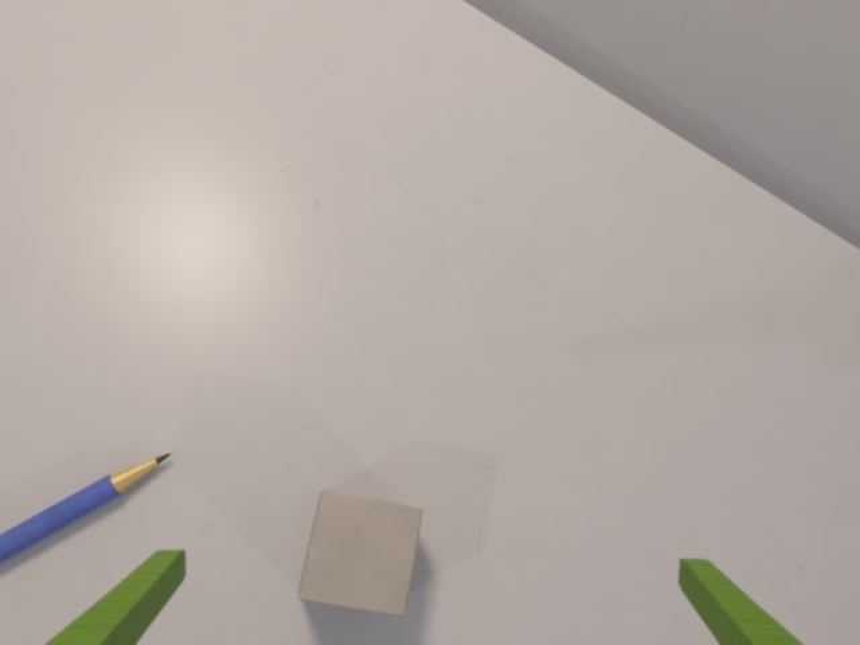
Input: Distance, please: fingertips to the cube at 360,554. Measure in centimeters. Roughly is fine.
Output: 10 cm
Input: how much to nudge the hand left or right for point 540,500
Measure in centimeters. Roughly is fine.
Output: right 5 cm
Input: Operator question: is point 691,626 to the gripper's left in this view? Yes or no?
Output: no
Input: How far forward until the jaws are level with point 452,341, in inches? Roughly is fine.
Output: 7 in
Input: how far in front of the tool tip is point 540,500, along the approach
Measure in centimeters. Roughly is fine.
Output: 15 cm
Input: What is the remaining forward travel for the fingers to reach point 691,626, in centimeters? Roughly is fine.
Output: 14 cm
